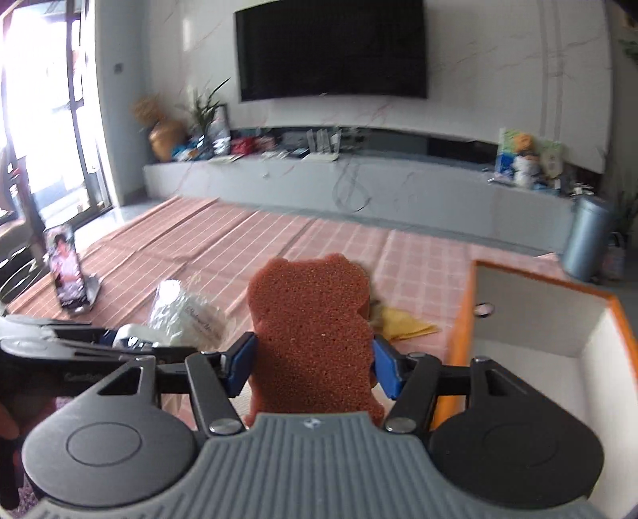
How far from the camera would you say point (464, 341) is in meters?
0.21

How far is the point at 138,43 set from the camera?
1.75m

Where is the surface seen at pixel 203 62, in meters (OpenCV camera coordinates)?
(-0.831, -1.544, 1.738)

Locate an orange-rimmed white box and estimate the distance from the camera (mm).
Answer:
[538,319], 294 mm

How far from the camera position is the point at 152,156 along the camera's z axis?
7.506 feet

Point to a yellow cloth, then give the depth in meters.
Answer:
(403, 323), 0.380 meters

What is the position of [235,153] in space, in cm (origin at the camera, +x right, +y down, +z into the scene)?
(-56.4, -82.1, 197.8)

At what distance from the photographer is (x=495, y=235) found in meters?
1.38

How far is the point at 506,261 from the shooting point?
50.3cm

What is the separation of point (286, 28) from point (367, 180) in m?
1.08

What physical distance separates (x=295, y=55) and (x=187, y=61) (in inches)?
39.92

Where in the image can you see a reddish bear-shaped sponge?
[311,331]

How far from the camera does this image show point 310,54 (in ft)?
4.62

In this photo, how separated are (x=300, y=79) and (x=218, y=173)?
0.84m

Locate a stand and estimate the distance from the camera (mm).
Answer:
[93,289], 473 mm

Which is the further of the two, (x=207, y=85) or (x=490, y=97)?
(x=207, y=85)

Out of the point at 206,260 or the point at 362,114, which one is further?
the point at 362,114

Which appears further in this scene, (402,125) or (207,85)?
(207,85)

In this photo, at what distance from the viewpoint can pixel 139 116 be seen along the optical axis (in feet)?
6.24

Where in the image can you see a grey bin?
[588, 236]

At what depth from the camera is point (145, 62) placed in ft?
6.21

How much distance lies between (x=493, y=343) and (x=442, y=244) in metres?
0.27
